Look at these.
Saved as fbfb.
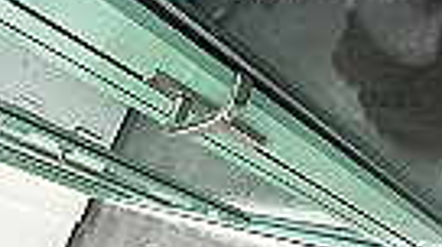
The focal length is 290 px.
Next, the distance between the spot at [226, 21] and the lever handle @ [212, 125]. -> approximately 4.2 in
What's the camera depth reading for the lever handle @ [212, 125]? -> approximately 11.7 in
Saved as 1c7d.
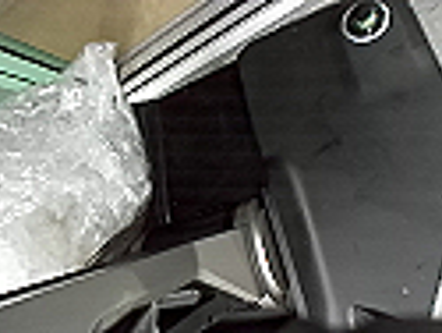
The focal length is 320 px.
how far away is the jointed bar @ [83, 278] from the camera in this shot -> approximately 7.1 in
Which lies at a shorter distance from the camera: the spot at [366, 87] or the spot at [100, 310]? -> the spot at [100, 310]
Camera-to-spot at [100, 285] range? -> approximately 7.4 in
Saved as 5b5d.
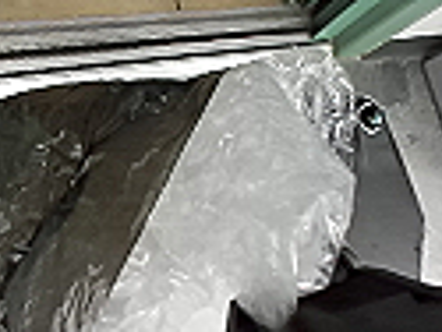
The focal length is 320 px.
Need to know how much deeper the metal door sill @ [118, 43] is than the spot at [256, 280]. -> approximately 23.7 in
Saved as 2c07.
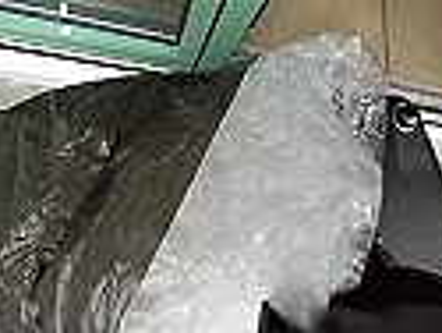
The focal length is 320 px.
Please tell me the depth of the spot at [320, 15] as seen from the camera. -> approximately 36.7 in
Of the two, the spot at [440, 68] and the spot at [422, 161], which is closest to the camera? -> the spot at [422, 161]
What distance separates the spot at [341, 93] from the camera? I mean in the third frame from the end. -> approximately 16.3 in
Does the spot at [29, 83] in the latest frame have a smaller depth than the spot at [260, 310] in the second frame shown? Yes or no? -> no
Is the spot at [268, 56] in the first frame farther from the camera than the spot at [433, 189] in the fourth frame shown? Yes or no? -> no
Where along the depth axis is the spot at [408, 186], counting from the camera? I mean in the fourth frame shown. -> approximately 22.3 in
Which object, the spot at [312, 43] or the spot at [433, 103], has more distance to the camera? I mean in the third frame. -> the spot at [433, 103]
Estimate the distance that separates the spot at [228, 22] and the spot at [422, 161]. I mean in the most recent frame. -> approximately 17.7 in
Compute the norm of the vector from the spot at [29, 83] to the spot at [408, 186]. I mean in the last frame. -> approximately 31.3 in
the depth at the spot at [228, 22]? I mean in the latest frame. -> approximately 24.4 in
